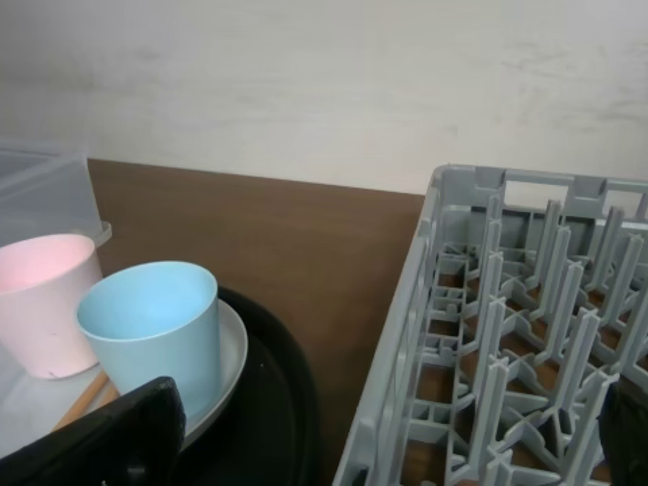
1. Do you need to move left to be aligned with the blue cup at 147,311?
Yes.
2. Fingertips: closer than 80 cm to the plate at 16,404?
Yes.
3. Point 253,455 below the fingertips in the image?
Yes.
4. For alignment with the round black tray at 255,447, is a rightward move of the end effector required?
No.
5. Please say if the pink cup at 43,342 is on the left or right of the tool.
The pink cup at 43,342? left.
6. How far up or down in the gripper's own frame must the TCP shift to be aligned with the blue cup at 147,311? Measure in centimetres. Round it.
In the end effector's frame, the vertical correction needed to align with the blue cup at 147,311 is 9 cm down.
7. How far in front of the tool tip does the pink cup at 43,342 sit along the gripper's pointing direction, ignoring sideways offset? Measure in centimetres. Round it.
16 cm along the approach axis.
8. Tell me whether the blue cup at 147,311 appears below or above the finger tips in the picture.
The blue cup at 147,311 appears above the finger tips in the picture.
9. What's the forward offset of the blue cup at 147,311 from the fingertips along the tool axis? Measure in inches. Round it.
7 in or so.
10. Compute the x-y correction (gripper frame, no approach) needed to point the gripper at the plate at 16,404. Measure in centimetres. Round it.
The sideways and vertical offset from the gripper's axis to the plate at 16,404 is 25 cm to the left and 15 cm down.
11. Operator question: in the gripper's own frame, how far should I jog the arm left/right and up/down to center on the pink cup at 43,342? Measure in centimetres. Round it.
The gripper should go 23 cm to the left and 11 cm down.
